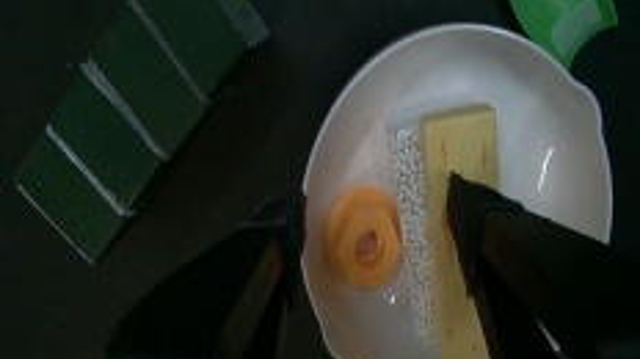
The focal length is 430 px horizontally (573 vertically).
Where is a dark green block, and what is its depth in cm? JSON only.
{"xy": [53, 183], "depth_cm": 15.4}
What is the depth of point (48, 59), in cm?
19.7
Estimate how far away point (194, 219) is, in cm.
20.9
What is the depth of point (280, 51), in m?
0.192
